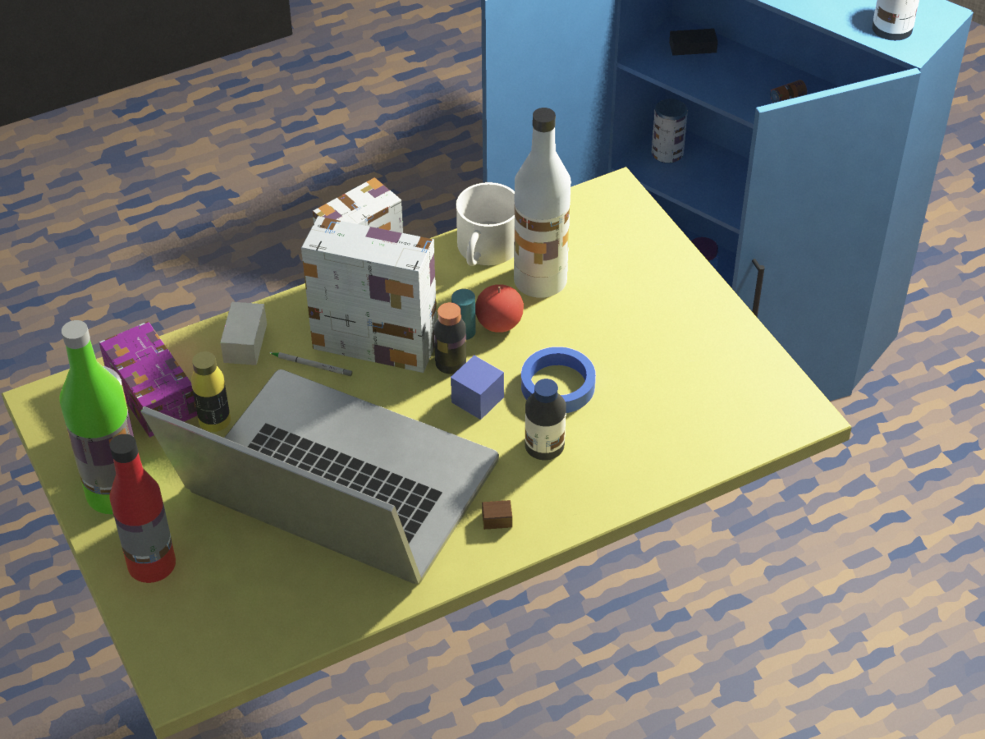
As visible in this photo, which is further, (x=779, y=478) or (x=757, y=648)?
(x=779, y=478)

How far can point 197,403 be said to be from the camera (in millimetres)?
2359

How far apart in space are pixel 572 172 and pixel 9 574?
4.417 ft

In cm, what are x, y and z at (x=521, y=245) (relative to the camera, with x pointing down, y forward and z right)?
(-17.1, 249.9, 4.0)

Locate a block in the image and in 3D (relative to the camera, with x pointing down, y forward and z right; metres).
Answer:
[244,333], at (-0.048, 2.456, -0.337)

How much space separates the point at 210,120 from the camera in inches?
167.35

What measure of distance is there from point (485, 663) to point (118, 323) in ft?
3.76

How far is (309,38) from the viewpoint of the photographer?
4460mm

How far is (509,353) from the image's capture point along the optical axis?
2.48 meters

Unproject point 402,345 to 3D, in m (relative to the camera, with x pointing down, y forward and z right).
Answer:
(-0.033, 2.431, -0.121)

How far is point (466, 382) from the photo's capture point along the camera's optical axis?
7.815 ft

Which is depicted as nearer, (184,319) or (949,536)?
(949,536)

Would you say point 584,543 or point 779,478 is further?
point 779,478

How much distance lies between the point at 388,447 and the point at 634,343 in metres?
0.38

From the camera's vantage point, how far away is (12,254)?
3.95m

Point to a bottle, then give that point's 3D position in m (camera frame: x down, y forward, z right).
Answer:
(545, 421), at (0.066, 2.300, 0.067)

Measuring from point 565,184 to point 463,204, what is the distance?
0.743ft

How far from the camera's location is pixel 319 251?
2344 millimetres

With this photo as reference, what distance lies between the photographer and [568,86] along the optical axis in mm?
3474
